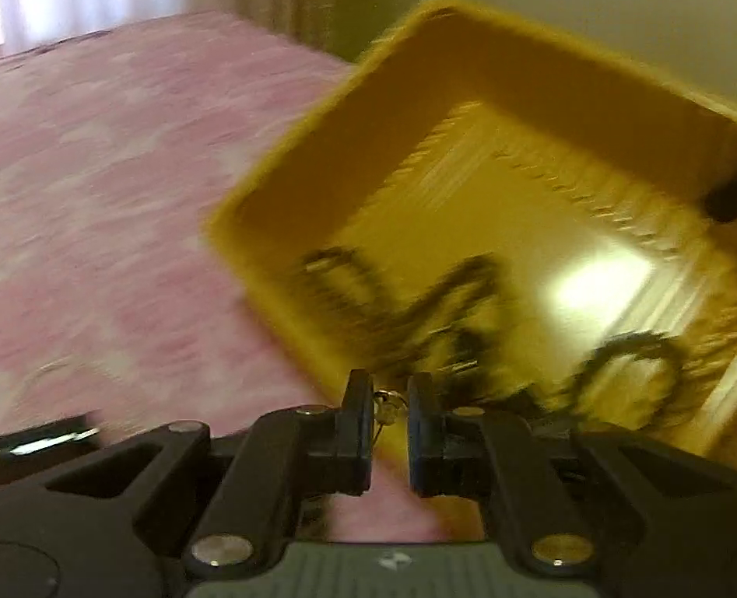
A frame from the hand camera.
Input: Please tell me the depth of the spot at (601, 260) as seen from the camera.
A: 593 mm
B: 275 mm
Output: B
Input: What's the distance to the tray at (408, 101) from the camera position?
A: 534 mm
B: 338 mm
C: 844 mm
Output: B
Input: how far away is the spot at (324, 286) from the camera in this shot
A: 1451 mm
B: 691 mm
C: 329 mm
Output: C
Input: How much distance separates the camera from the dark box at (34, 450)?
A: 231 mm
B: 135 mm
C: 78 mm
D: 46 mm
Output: A
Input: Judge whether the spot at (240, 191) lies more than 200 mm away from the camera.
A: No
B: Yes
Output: B
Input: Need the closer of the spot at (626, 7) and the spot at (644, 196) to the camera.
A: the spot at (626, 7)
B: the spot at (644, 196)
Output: B
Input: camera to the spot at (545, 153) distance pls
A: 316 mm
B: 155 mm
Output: A
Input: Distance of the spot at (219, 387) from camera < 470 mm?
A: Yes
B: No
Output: A
